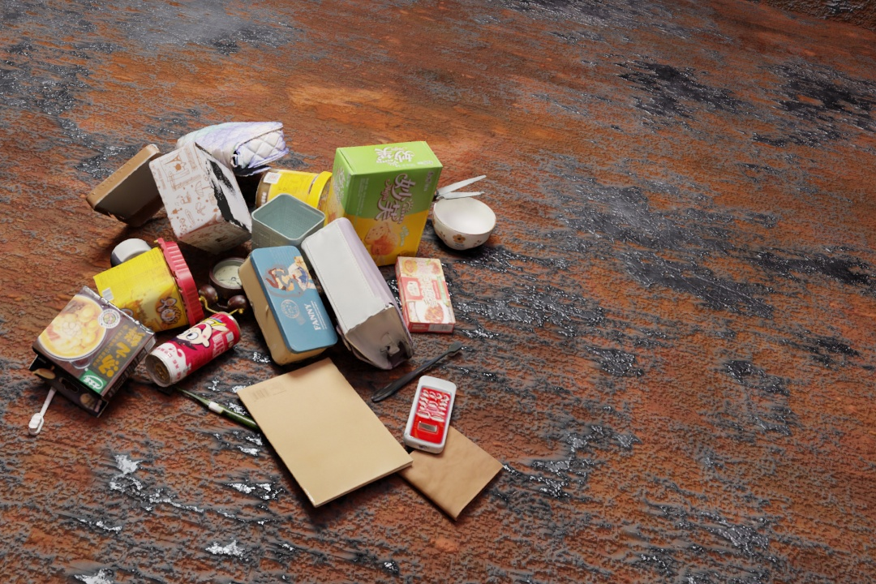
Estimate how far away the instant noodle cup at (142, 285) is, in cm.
105.9
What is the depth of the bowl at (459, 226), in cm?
132.6
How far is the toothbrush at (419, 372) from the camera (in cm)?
109.5
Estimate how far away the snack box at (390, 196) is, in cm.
120.1
